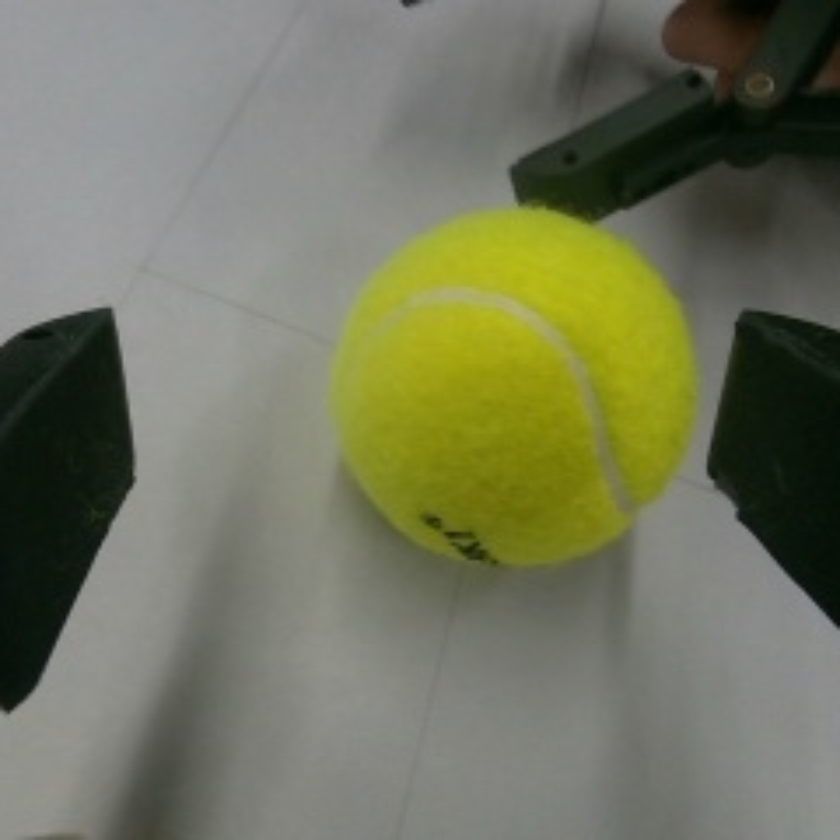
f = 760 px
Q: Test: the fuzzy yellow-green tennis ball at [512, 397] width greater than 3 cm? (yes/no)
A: yes
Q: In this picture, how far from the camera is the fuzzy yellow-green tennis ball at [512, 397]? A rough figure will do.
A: Approximately 5 in.
